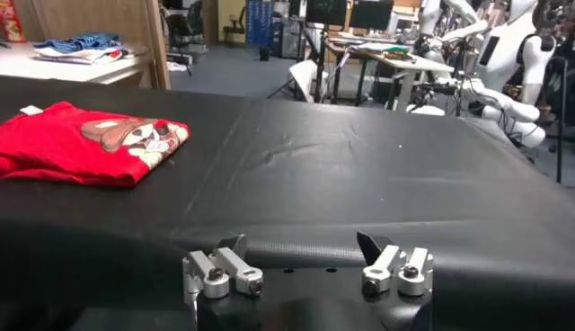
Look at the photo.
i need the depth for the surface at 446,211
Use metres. Roughly 0.421 m from the viewpoint.
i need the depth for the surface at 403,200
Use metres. Roughly 0.441 m from the viewpoint.
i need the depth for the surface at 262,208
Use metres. Roughly 0.395 m from the viewpoint.
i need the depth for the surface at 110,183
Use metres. Roughly 0.405 m from the viewpoint.
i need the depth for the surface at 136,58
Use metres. Roughly 1.234 m from the viewpoint.
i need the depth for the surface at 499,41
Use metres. Roughly 1.659 m from the viewpoint.
